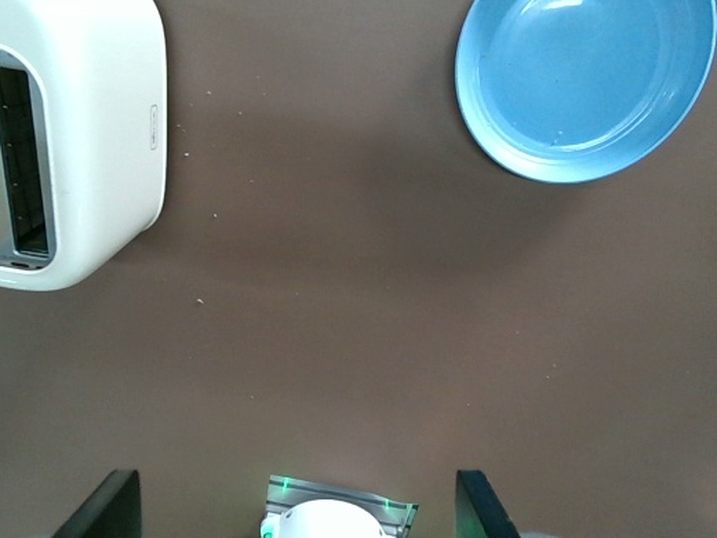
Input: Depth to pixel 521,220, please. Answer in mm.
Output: 519 mm
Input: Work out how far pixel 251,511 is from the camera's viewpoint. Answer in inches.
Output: 27.8 in
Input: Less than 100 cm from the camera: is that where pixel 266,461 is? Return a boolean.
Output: true
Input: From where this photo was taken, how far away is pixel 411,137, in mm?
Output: 489 mm
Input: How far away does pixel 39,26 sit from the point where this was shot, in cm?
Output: 30.7 cm
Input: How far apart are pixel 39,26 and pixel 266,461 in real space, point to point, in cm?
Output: 53.3 cm
